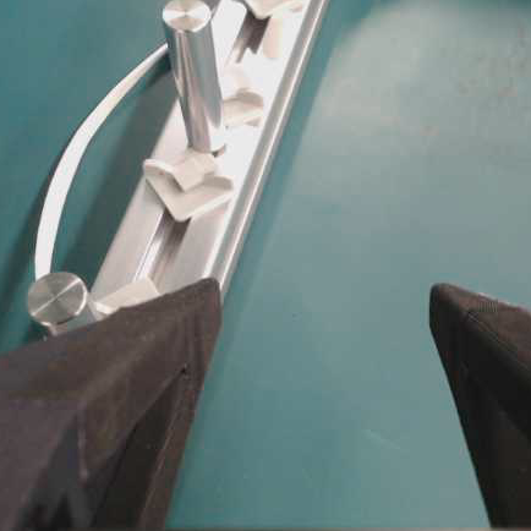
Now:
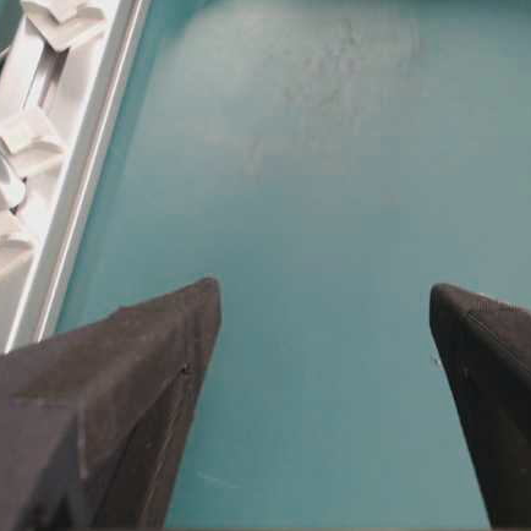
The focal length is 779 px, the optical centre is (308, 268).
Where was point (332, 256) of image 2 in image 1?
[501, 238]
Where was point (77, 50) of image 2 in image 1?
[275, 21]
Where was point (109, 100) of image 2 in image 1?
[295, 74]
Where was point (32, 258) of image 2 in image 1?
[230, 200]
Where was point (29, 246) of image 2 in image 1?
[230, 187]
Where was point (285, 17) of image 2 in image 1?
[458, 18]
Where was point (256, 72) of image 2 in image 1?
[429, 65]
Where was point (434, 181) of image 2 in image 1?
out of view
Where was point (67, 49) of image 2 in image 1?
[268, 18]
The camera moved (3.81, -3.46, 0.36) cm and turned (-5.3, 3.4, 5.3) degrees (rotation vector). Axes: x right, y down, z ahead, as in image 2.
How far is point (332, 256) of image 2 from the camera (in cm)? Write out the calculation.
In image 1: (501, 238)
Lens distortion: small
Without the rotation = (501, 238) rotated by (5.3, -3.4, -5.3) degrees = (447, 151)
Shift in x = 447 - 332 = 115 px
Pixels from centre = 447 - 308 = 139 px
Depth = (focal length · move right - pixels from centre · move ahead) / shift = (779 · 3.81 - 139 · 0.36) / 115 = (2967.99 - 50.04) / 115 = 2917.95 / 115 = 25.4 cm
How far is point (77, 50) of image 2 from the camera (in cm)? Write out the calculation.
In image 1: (275, 21)
Lens distortion: small
Without the rotation = (275, 21) rotated by (5.3, -3.4, -5.3) degrees = (200, -56)
Shift in x = 200 - 77 = 123 px
Pixels from centre = 200 - 308 = -108 px
Depth = (focal length · move right - pixels from centre · move ahead) / shift = (779 · 3.81 - (-108) · 0.36) / 123 = (2967.99 - (-38.88)) / 123 = 3006.87 / 123 = 24.4 cm
